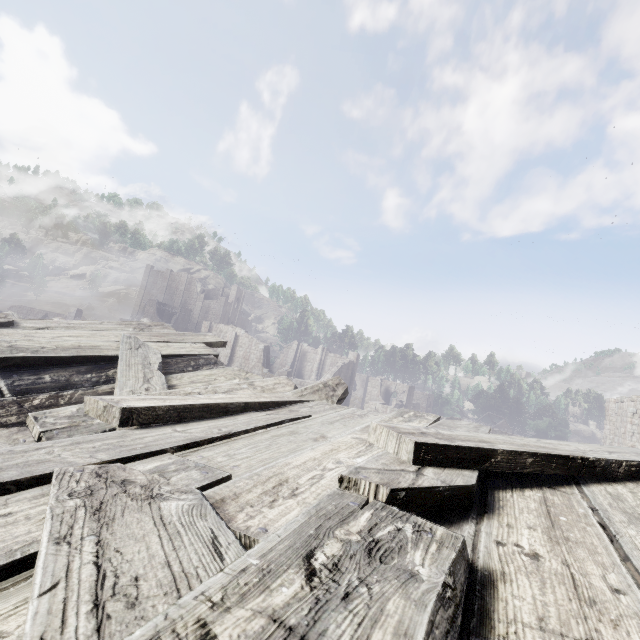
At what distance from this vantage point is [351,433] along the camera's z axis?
3105 mm

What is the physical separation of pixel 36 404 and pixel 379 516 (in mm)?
3852

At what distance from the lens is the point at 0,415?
121 inches

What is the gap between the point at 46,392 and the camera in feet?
11.8

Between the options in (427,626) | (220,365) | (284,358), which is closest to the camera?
(427,626)

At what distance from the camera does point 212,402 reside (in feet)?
10.6

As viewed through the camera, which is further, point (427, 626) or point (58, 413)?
point (58, 413)

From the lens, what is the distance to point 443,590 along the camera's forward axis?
889mm

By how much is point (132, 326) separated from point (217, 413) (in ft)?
13.3

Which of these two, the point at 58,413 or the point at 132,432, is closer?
the point at 132,432

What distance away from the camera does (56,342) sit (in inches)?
176

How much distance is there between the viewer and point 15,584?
964 mm

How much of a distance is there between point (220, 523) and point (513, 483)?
2.03 meters

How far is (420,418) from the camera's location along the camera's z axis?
4.18 meters

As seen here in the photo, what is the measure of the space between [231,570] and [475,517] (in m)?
1.36

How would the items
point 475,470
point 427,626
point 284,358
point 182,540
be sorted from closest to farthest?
point 427,626
point 182,540
point 475,470
point 284,358

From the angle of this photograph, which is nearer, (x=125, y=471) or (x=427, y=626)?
(x=427, y=626)

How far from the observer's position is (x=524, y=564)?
1.31m

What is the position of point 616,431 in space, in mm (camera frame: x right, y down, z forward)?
(20963, 7883, 22625)

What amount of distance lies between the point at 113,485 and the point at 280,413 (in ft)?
7.34

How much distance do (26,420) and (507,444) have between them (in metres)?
4.20

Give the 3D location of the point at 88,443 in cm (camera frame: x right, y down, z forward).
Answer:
(-148, 79, 204)

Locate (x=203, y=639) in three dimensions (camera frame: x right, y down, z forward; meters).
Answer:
(-0.25, 0.67, 0.67)
